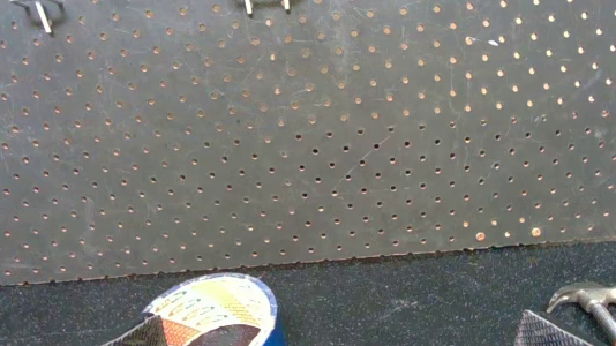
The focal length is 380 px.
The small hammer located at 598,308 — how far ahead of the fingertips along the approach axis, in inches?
It's 5.2 in.

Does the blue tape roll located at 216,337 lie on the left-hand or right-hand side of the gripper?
Left, judging by the image.

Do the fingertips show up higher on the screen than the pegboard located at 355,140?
No.

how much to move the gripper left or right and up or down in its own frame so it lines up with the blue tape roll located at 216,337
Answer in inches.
It's 3.9 in left and 6.0 in down in the gripper's frame.

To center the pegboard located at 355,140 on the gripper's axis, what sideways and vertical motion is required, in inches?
The in-plane displacement from the gripper axis to the pegboard located at 355,140 amounts to 0.3 in right and 1.2 in down.

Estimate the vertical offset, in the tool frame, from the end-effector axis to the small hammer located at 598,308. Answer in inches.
The TCP, moving up or down in the gripper's frame to center on the small hammer located at 598,308, needs to go 4.8 in down.

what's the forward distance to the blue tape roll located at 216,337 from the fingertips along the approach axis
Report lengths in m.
0.129 m.

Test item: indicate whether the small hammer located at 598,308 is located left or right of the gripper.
Hmm, right.

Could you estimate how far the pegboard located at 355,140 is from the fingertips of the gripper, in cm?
About 23.1 cm straight-line.

